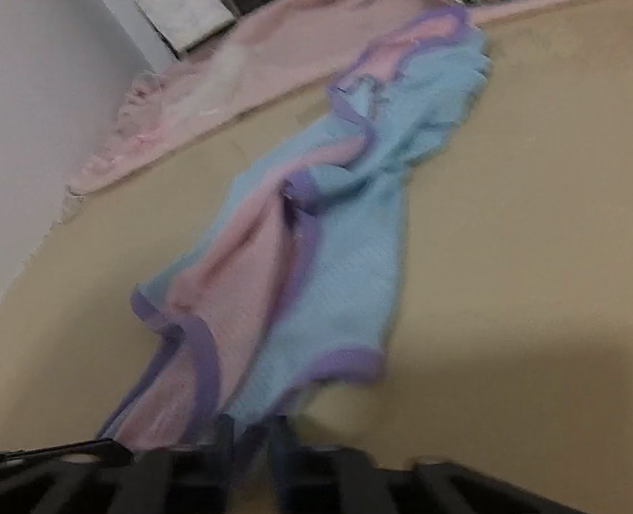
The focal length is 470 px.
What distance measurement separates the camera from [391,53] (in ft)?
1.48

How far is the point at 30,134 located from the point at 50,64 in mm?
162

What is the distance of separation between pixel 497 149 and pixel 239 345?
0.17 metres

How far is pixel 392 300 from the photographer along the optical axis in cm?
19.8

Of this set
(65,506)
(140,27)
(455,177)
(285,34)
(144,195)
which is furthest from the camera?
(140,27)

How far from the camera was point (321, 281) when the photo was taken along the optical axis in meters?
0.23

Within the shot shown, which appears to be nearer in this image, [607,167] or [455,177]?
[607,167]

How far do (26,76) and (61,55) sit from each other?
104 millimetres

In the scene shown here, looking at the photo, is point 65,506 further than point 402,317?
No

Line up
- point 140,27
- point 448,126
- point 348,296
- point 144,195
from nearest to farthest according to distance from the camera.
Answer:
1. point 348,296
2. point 448,126
3. point 144,195
4. point 140,27

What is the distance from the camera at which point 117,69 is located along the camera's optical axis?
2.770 feet

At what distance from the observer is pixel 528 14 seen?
1.278 feet

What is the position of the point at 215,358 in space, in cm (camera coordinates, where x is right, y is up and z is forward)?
(-4.4, -4.4, 20.2)

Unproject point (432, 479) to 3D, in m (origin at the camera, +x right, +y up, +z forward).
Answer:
(0.022, -0.039, 0.077)

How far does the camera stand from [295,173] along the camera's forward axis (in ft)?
0.89

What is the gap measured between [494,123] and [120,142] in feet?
2.03

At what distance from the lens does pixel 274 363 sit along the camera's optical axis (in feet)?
0.64

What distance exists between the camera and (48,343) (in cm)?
34.1

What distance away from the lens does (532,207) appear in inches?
8.01

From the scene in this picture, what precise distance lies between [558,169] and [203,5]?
26.02 inches

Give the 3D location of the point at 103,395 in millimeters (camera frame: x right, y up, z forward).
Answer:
(-122, -79, 247)

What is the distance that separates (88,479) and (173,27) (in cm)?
78.8

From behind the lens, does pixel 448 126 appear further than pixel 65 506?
Yes
